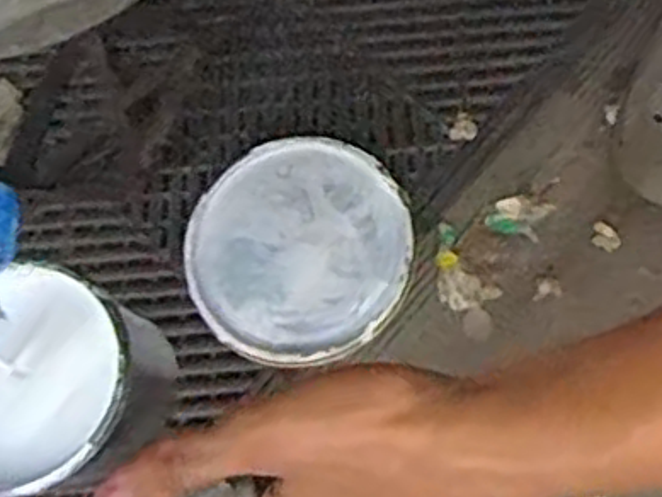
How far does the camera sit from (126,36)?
72.0 centimetres

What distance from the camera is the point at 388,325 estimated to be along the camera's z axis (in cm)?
65.4

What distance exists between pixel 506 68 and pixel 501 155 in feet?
0.21

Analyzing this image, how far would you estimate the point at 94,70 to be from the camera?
72.1 cm

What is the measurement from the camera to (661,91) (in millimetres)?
624

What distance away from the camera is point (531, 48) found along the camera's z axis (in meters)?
0.68

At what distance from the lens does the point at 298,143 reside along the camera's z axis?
2.249 ft

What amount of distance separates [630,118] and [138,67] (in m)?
0.35

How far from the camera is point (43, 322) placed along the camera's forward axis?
39.2 centimetres

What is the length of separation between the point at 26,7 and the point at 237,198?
19.6 centimetres

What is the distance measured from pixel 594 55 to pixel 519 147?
0.09 meters

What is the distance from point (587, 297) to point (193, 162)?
292 millimetres

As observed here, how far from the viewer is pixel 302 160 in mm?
683

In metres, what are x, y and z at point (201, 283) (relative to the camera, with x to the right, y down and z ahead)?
(-0.081, 0.020, 0.670)

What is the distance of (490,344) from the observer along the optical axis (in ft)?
2.19

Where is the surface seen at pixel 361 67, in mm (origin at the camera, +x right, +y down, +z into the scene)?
(25, -134, 701)

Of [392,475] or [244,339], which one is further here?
[244,339]

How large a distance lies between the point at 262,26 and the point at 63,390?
0.40 m

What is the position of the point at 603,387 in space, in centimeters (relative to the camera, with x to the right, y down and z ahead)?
(8.6, 4.2, 29.8)
